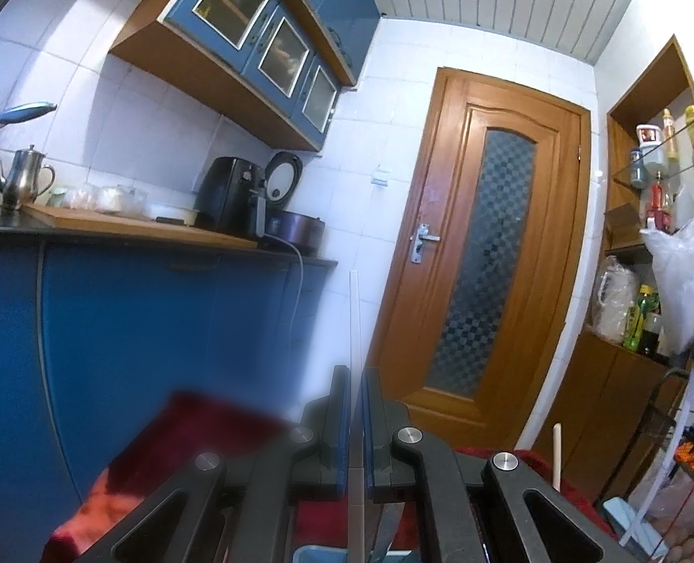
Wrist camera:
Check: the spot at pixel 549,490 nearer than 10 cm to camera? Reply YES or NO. YES.
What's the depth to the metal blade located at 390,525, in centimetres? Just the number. 11
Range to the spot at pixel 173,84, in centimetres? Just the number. 81
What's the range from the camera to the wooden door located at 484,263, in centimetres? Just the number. 125
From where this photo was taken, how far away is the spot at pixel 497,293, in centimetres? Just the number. 124
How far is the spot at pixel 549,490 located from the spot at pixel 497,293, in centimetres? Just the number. 135
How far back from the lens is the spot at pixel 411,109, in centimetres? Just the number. 134
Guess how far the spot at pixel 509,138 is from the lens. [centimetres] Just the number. 120
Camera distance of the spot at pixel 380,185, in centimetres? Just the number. 140
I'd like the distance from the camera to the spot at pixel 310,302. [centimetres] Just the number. 136
